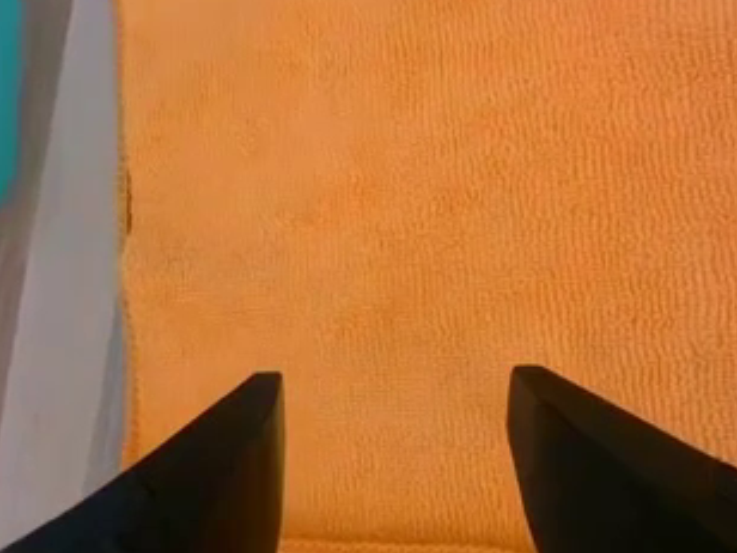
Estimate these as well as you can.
I'd like the distance from the camera to the surface at <412, 149>. [meters]
Answer:
Around 0.212 meters.
From where the camera is, is the orange towel @ <577, 118> the more distant one compared to the surface at <544, 429>?
Answer:
Yes.
Say the depth of the surface at <360, 125>. [meters]
Answer:
Around 0.219 meters.
How much farther from the camera is the surface at <199, 104> than the surface at <453, 544> (meters)?
Answer:
Around 0.040 meters.
Which of these two is further from the camera: the surface at <714, 130>, the surface at <340, 494>?
Answer:
The surface at <340, 494>.
How far apart, point to point, are the surface at <412, 149> and the orange towel @ <577, 118> (meters)?
Answer:
Around 0.044 meters.
